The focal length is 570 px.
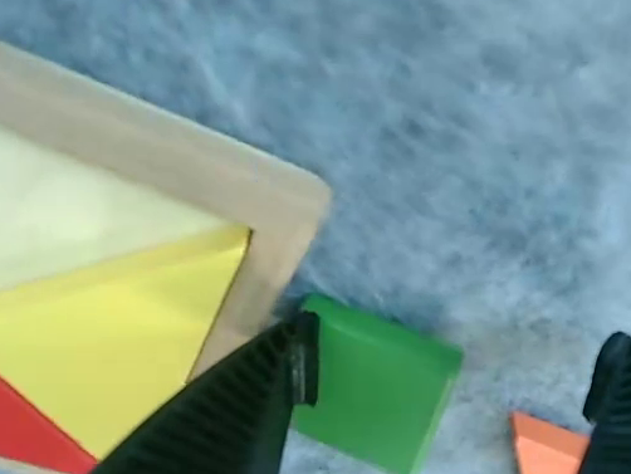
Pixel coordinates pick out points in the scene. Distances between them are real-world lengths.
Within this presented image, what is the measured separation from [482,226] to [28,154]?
0.084 metres

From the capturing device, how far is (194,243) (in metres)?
0.110

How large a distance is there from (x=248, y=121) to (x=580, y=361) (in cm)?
9.1

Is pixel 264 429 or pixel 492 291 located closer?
pixel 264 429

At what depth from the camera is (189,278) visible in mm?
110

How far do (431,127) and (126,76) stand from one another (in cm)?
5.2

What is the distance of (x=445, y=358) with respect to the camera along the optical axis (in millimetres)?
117

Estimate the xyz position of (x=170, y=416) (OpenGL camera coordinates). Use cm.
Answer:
(-2.2, -2.8, -9.1)

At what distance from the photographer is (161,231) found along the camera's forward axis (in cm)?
11.2

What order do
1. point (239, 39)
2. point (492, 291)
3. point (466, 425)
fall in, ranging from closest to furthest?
point (239, 39)
point (492, 291)
point (466, 425)

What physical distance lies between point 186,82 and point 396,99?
35 millimetres

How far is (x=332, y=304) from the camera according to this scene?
0.121 meters

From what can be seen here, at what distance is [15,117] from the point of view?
0.093 metres

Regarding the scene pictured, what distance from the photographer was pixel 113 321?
0.119 metres

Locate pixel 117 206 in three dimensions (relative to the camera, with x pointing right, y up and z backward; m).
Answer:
(-0.037, 0.006, -0.110)

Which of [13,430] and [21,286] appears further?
[13,430]

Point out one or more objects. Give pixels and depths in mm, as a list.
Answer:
- tray (137, 146): 94 mm
- green square (370, 404): 124 mm
- grey carpet (538, 108): 92 mm

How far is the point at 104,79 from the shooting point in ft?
0.319
